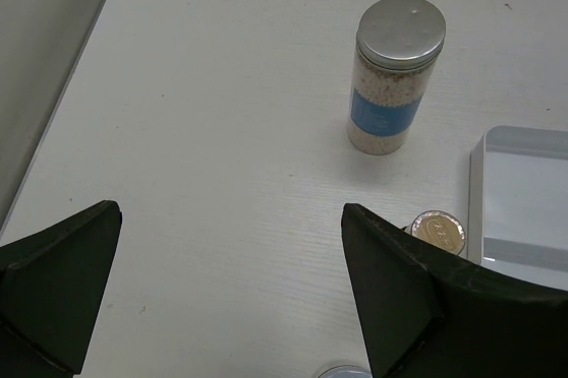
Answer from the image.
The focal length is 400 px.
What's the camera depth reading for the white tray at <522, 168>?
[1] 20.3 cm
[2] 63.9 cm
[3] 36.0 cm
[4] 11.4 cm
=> [3]
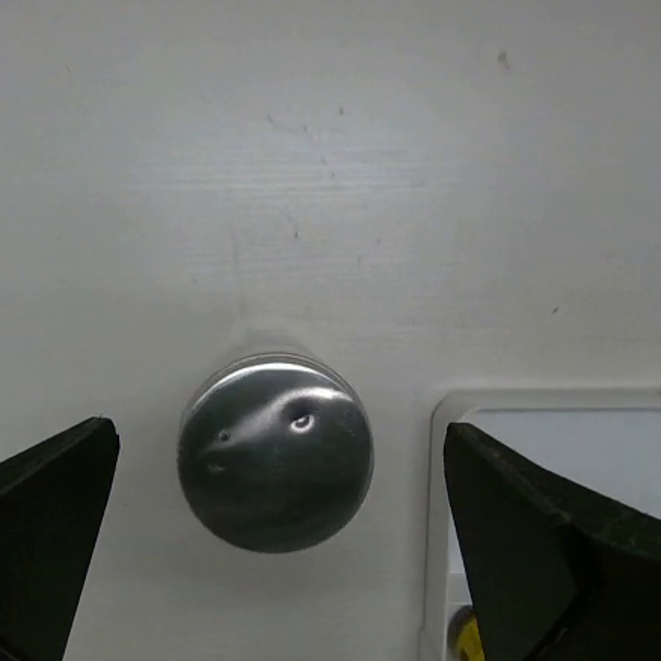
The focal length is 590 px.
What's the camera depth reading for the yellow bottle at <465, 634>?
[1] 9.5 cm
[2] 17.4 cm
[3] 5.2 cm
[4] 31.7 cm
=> [4]
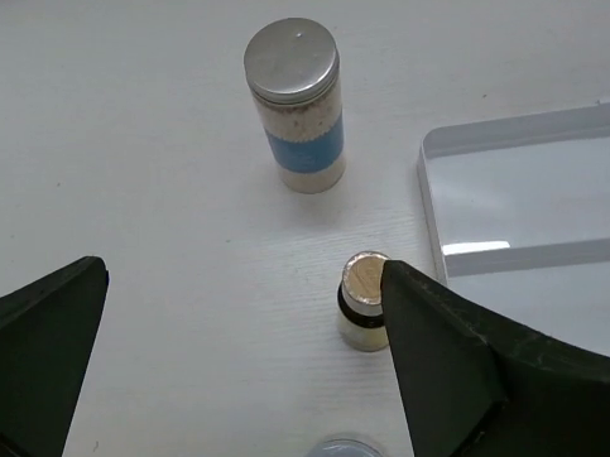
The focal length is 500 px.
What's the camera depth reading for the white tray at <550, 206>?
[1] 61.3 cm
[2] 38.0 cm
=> [2]
